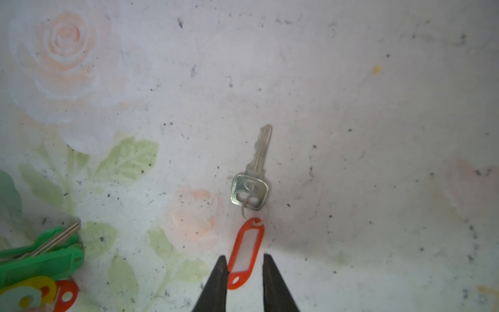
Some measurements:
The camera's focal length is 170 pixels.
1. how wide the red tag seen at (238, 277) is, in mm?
17 mm
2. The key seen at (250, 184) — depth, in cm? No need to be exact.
12 cm
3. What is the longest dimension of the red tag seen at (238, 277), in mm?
52 mm
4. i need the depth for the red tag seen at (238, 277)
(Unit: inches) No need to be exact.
5 in
